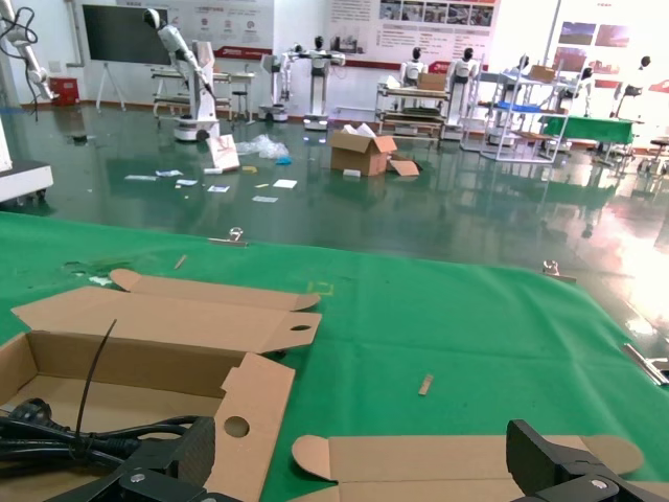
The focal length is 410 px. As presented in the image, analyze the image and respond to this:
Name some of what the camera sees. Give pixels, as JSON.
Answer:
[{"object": "cord", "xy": [82, 437]}]

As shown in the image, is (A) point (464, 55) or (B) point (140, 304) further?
(A) point (464, 55)

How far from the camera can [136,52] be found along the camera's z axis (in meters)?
5.300

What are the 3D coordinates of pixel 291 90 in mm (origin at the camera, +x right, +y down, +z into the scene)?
(-626, -2240, 5605)

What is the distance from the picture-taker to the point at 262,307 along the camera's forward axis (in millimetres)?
558

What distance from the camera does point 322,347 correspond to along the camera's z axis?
1.625ft

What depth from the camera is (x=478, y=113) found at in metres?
5.346

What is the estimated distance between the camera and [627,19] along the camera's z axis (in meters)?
4.744

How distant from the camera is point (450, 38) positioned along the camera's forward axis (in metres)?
5.200

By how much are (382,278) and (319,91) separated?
5256mm

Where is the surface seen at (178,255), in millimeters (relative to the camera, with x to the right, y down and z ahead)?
(-269, 3, 695)

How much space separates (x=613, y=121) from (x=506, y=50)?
1.561 metres

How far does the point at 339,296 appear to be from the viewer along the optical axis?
607mm

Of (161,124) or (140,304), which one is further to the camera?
(161,124)

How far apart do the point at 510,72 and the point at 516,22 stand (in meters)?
0.855

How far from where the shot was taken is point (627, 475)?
35.5cm

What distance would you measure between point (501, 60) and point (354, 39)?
1.879 metres
